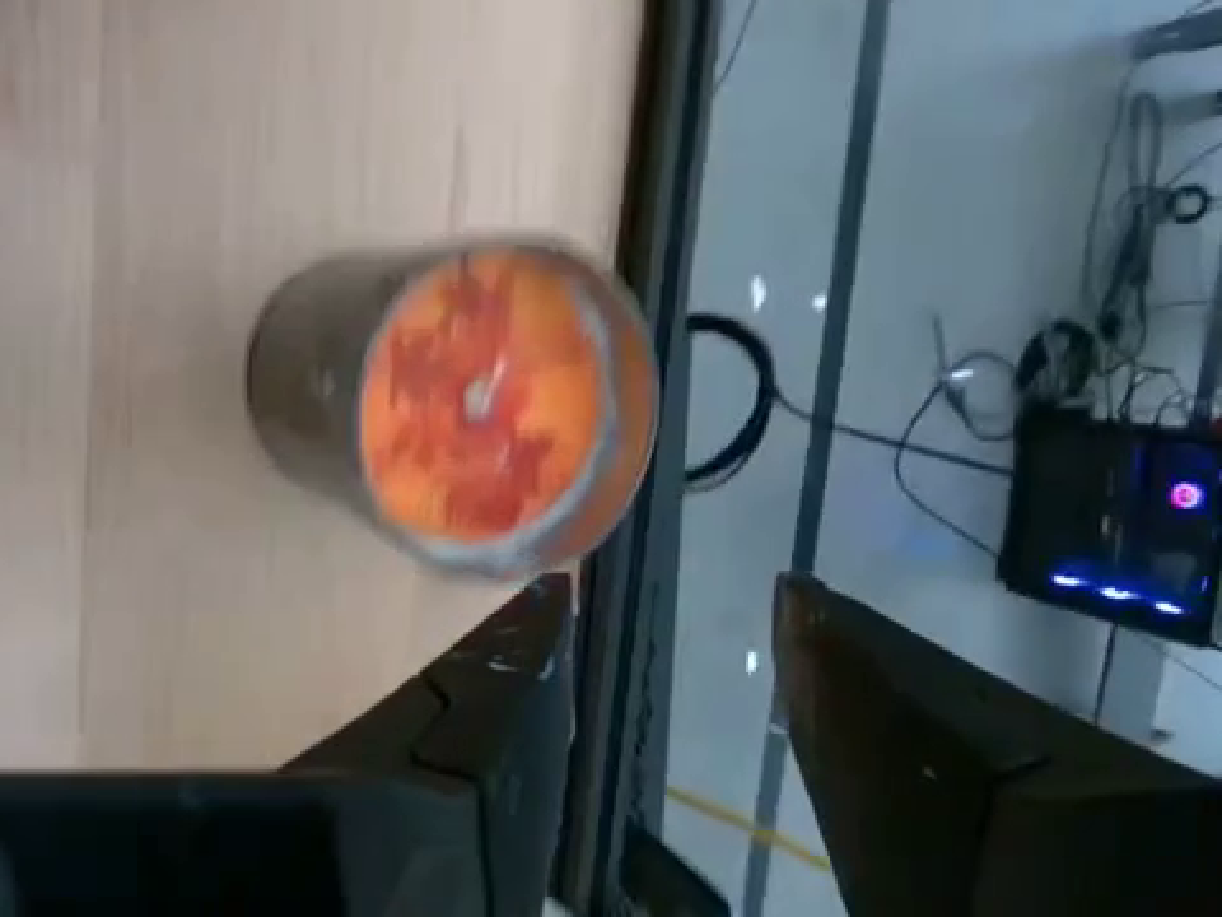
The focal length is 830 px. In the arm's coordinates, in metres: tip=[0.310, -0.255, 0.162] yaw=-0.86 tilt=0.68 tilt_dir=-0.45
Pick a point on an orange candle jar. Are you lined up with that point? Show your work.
Orange candle jar: pixel (464, 403)
Where the gripper would land, going straight down: (412, 521)
Offset right in the image ≈ 0.014 m
Offset up in the image ≈ 0.025 m
Image right, in the arm's axes = (cos(yaw), sin(yaw)) = (cos(-0.86), sin(-0.86)) = (0.652, -0.758)
Image up, in the arm's axes = (-sin(yaw), cos(yaw)) = (0.758, 0.652)
Move = offset right × image right + offset up × image up = 0.014 × (0.652, -0.758) + 0.025 × (0.758, 0.652) = (0.028, 0.006) m
Target = tip + move = (0.310, -0.255) + (0.028, 0.006) = (0.338, -0.249) m
Distance to move = √(0.028² + 0.006²) = 0.029 m
Lined up (within 0.02 m)? 0.029 ≥ 0.02, so no
